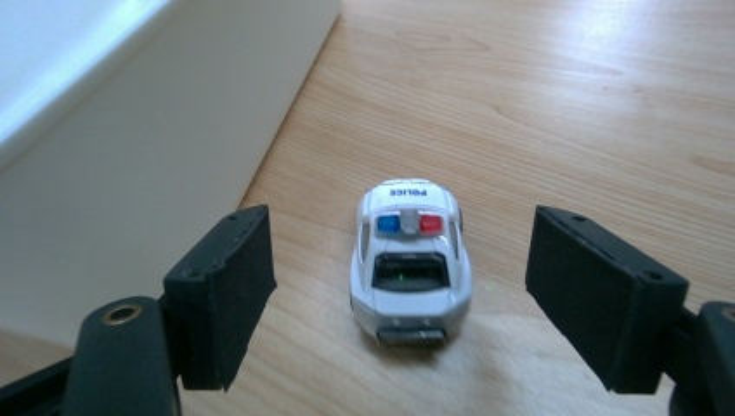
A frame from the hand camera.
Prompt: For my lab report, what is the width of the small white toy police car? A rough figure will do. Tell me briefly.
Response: roughly 4cm

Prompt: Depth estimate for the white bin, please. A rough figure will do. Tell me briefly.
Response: Around 10cm.

